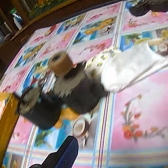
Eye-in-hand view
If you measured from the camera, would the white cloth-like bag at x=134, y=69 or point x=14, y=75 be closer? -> I'd say the white cloth-like bag at x=134, y=69.
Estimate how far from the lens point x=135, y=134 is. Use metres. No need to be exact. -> Depth: 0.13 metres.
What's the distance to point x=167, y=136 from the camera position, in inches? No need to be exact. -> The depth is 4 inches.
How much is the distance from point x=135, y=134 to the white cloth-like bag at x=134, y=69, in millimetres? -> It comes to 77 millimetres.
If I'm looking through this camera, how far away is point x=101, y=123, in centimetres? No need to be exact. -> It's about 16 centimetres away.
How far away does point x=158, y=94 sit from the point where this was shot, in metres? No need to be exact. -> About 0.15 metres.
